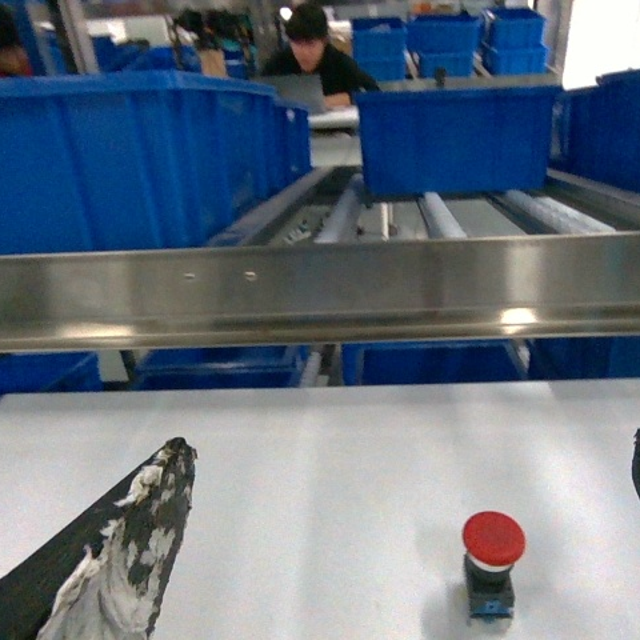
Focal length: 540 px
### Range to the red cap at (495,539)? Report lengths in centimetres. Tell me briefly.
The depth of the red cap at (495,539) is 33cm.

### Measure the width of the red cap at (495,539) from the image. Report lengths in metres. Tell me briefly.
The width across the red cap at (495,539) works out to 0.04m.

